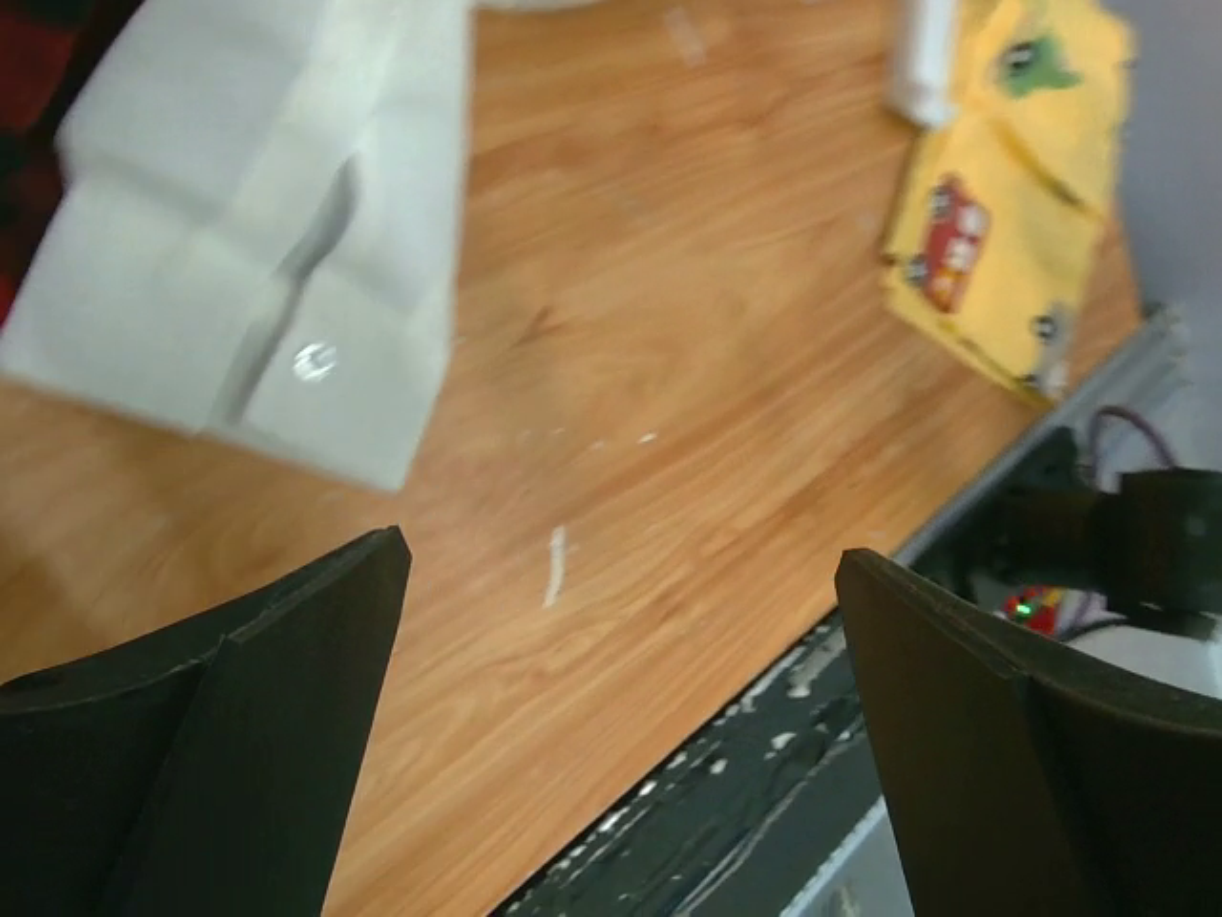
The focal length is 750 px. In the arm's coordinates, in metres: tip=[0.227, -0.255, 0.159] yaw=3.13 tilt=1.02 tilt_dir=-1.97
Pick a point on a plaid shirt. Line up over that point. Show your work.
Plaid shirt: pixel (52, 39)
Going straight down, the gripper lands at: (406, 522)
Gap right in the image ≈ -0.104 m
Gap up in the image ≈ 0.111 m
Image right, in the arm's axes = (cos(yaw), sin(yaw)) = (cos(3.13), sin(3.13)) = (-1.000, 0.012)
Image up, in the arm's axes = (-sin(yaw), cos(yaw)) = (-0.012, -1.000)
Move = gap right × image right + gap up × image up = -0.104 × (-1.000, 0.012) + 0.111 × (-0.012, -1.000) = (0.103, -0.112) m
New position = tip + move = (0.227, -0.255) + (0.103, -0.112) = (0.330, -0.367) m
Length of the move = √(0.103² + (-0.112)²) = 0.152 m
Lined up before moving (within 0.02 m)? 0.152 ≥ 0.02, so no
